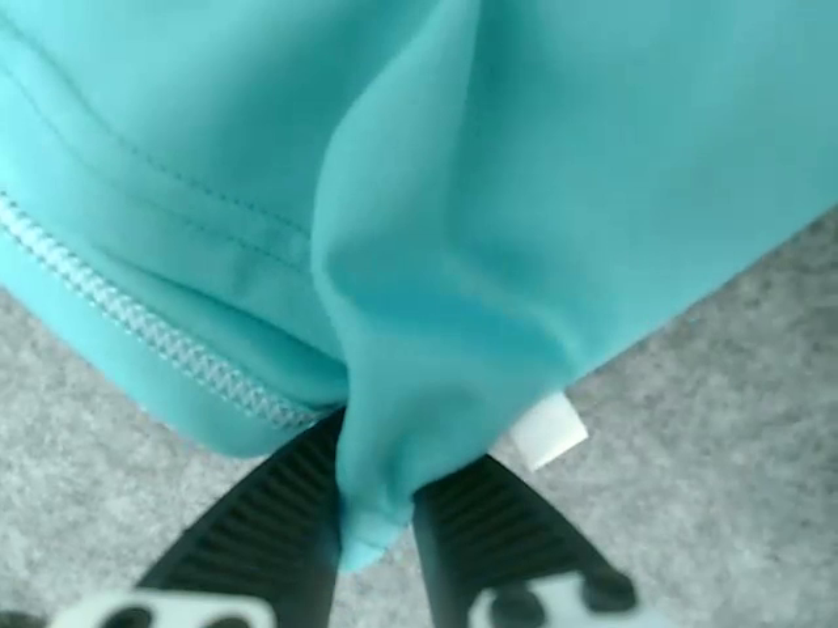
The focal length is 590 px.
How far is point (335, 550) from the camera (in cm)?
10.7
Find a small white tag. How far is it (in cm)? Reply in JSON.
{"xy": [547, 431], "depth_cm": 12.2}
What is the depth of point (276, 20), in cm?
9.8
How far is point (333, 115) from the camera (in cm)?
10.6
